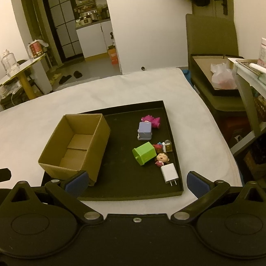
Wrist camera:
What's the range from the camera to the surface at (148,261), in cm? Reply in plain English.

The distance between the lens and the surface at (148,261) is 3.4 cm.

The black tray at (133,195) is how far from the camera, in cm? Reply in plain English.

The depth of the black tray at (133,195) is 35.4 cm.

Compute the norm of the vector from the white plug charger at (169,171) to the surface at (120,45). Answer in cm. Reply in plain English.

The vector from the white plug charger at (169,171) to the surface at (120,45) has a length of 152.2 cm.

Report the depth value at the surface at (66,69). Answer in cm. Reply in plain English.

In camera coordinates, the surface at (66,69) has a depth of 251.0 cm.

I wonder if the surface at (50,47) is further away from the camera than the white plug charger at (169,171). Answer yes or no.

Yes

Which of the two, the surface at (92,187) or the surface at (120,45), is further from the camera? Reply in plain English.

Of the surface at (92,187) and the surface at (120,45), the one sitting further away is the surface at (120,45).

